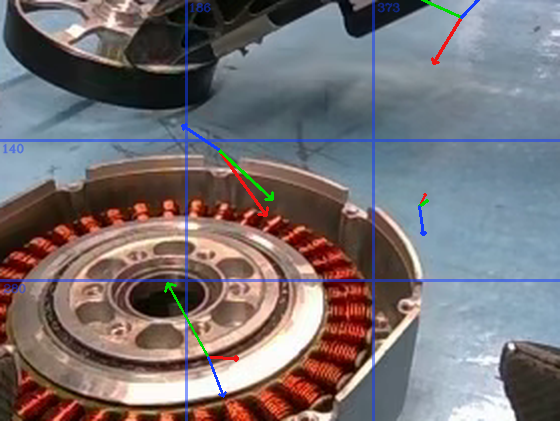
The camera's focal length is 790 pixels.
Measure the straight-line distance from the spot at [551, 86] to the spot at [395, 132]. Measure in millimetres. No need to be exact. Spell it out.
Seventy-nine millimetres
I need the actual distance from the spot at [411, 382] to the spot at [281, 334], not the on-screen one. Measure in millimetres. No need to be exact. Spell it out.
Forty-one millimetres
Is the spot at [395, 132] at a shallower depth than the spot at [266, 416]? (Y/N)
N
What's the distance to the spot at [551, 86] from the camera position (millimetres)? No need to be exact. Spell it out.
Three hundred fourteen millimetres
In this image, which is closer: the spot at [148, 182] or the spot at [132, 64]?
The spot at [148, 182]
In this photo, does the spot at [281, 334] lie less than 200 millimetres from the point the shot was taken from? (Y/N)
Y
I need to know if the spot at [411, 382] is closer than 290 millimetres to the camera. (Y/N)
Y
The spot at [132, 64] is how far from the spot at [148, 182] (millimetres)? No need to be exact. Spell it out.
One hundred five millimetres
